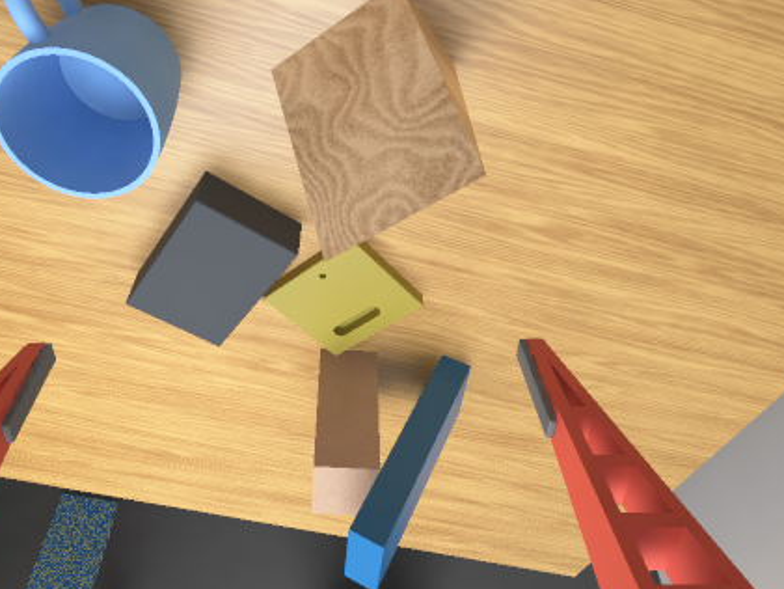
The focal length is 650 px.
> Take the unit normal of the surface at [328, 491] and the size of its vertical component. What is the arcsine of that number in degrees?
90
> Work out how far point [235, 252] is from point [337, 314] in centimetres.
9.6
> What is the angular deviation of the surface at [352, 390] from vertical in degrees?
0
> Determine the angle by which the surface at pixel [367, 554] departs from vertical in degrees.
64
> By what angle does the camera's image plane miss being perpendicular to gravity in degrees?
43
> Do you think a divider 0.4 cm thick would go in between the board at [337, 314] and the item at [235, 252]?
Yes
